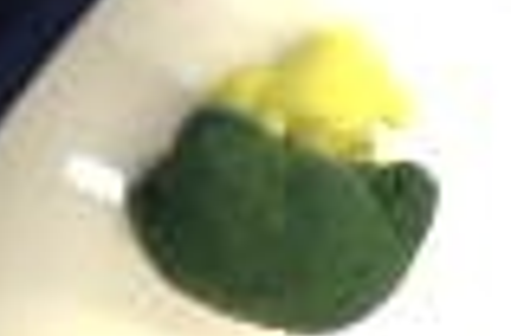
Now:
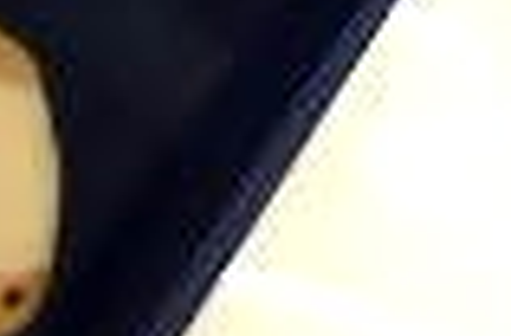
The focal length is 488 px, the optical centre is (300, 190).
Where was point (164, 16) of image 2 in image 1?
out of view
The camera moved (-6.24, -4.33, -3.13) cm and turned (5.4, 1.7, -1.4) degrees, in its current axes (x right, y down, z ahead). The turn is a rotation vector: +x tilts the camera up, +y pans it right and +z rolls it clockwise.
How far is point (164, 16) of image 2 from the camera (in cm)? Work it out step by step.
Match in image 1: out of view, so can't triangulate
Depth ≈ 24.1 cm
